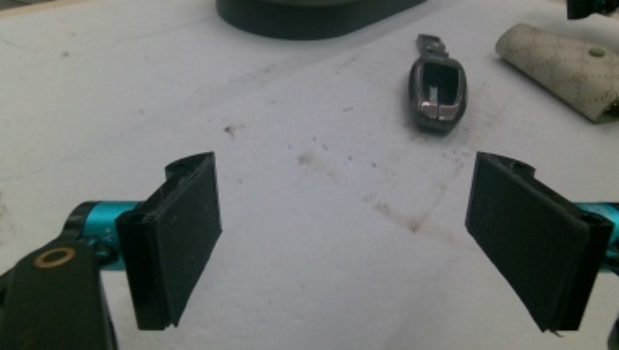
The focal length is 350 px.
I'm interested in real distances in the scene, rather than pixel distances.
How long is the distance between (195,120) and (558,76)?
0.877 ft

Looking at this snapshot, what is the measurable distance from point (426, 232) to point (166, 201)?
13.0cm

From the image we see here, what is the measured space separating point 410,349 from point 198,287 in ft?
0.28

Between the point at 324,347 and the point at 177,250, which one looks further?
the point at 324,347

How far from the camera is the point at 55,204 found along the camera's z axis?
16.2cm

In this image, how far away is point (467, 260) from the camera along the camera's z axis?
0.16m

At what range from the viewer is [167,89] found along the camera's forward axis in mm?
237

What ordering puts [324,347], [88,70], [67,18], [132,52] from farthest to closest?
[67,18] > [132,52] > [88,70] > [324,347]

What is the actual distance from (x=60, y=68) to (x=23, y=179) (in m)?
0.11

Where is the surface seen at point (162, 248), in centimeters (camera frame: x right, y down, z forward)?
(-2.9, 1.5, 7.0)

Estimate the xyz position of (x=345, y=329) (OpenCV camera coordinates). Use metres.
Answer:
(0.014, 0.058, 0.133)

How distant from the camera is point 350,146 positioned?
210 mm

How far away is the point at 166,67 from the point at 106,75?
0.131 feet

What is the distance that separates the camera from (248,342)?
0.417 feet

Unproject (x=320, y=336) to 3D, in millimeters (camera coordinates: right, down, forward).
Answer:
(4, 60, 131)

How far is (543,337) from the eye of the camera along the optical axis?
13.7 cm

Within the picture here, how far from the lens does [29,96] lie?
0.719ft

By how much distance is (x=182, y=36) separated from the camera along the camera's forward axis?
0.971 ft

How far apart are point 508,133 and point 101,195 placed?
245 mm

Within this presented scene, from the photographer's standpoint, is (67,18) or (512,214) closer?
(512,214)

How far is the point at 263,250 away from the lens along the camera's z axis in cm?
15.5

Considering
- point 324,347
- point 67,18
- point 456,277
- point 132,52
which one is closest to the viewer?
point 324,347

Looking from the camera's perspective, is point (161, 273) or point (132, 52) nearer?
point (161, 273)
